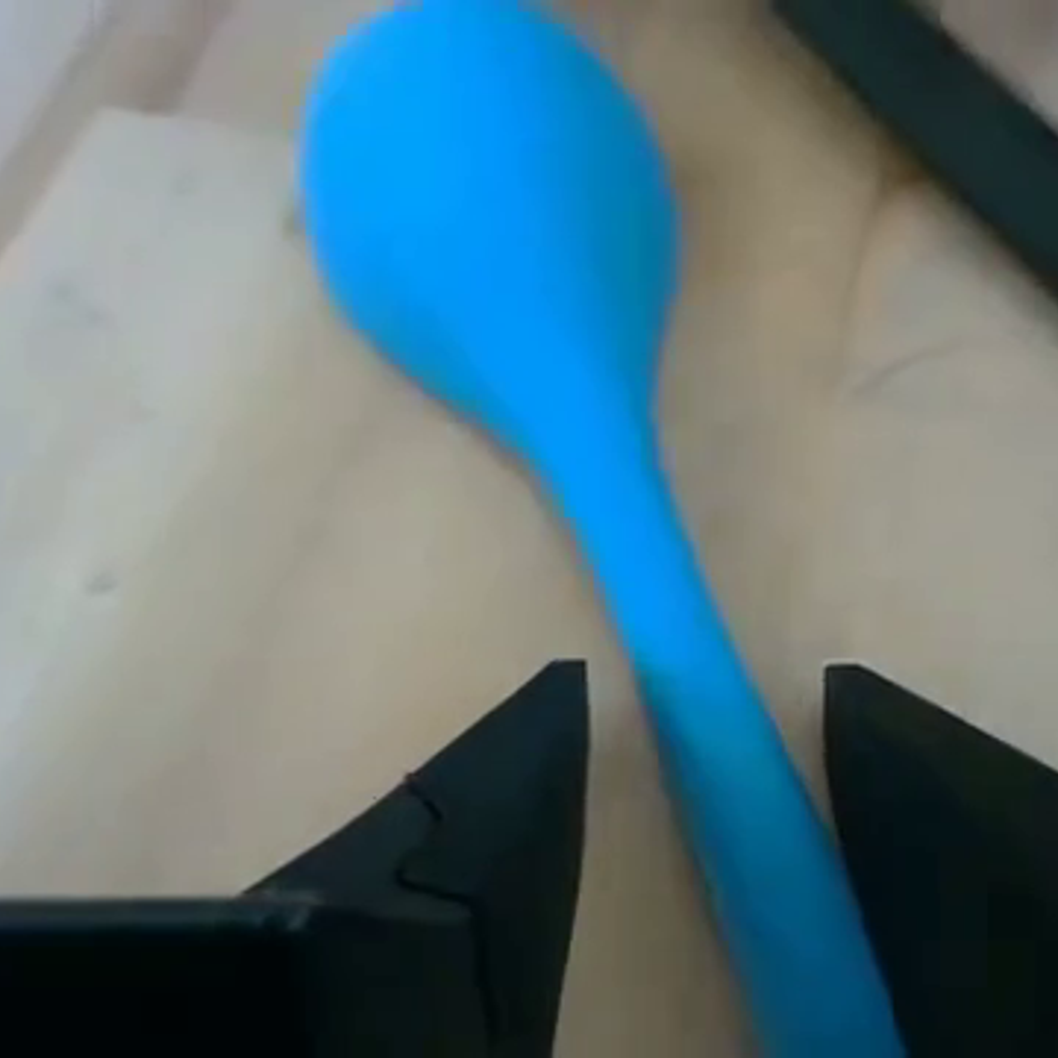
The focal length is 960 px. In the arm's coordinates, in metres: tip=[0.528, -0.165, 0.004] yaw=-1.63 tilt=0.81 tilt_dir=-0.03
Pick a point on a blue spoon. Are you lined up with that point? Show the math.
Blue spoon: at (483, 180)
Where the gripper would land if it went straight down: (707, 703)
Offset right in the image ≈ -0.024 m
Offset up in the image ≈ 0.052 m
Image right, in the arm's axes = (cos(yaw), sin(yaw)) = (cos(-1.63), sin(-1.63)) = (-0.059, -0.998)
Image up, in the arm's axes = (-sin(yaw), cos(yaw)) = (0.998, -0.059)
Move = offset right × image right + offset up × image up = -0.024 × (-0.059, -0.998) + 0.052 × (0.998, -0.059) = (0.053, 0.021) m
Target = tip + move = (0.528, -0.165) + (0.053, 0.021) = (0.581, -0.144) m
Length of the move = √(0.053² + 0.021²) = 0.057 m
Lined up (within 0.02 m)? 0.057 ≥ 0.02, so no
